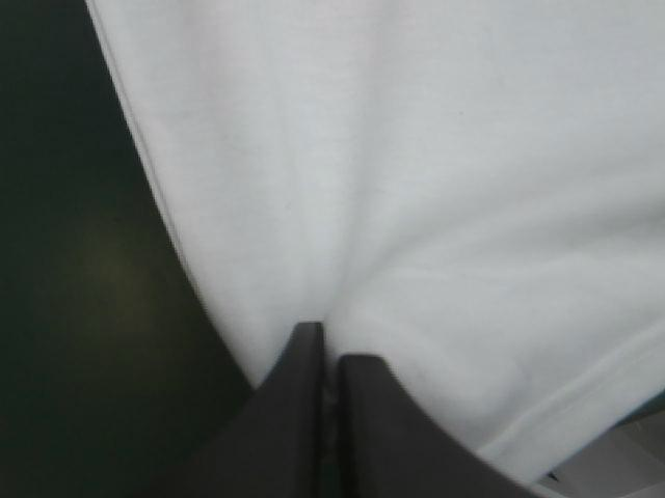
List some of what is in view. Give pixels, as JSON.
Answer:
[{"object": "T-shirt", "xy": [416, 176]}]

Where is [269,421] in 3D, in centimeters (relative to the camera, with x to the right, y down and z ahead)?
(-0.9, 2.9, 7.7)

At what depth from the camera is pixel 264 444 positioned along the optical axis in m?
0.070

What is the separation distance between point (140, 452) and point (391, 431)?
16.7cm

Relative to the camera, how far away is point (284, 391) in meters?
0.085

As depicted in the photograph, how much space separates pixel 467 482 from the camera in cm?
6.1

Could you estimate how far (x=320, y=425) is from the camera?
0.324 ft

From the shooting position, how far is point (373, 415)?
0.078 m

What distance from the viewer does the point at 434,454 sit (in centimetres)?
6.8

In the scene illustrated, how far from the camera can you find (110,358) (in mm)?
203

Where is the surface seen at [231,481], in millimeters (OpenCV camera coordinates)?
(-11, 30, 61)

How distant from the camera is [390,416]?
7.8 cm
